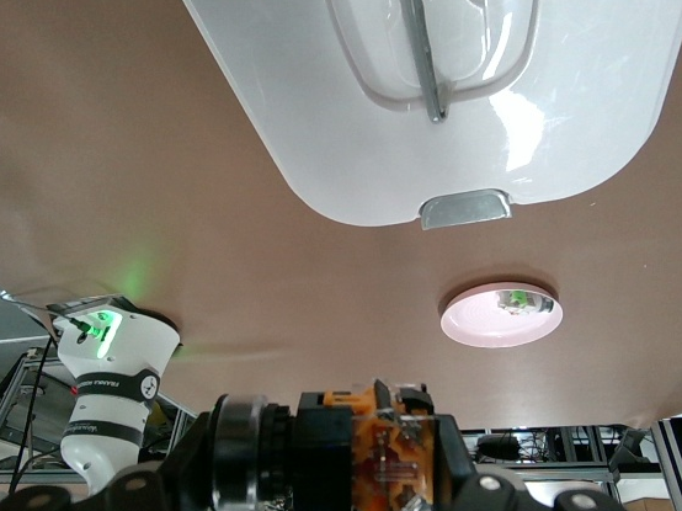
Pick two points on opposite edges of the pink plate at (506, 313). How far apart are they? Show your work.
Real size ≈ 17.8 cm
Opposite edges: (442, 315), (561, 315)
Size in pixels = 561 - 442 = 119 px
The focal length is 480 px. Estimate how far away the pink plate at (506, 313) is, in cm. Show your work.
Depth = focal length · real size / size in pixels = 480 · 17.8 / 119 = 71.8 cm
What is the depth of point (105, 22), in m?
0.395
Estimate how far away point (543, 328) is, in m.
0.746
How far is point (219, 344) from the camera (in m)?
0.884
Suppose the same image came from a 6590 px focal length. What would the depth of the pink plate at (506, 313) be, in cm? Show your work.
Depth = focal length · real size / size in pixels = 6590 · 17.8 / 119 = 985.7 cm
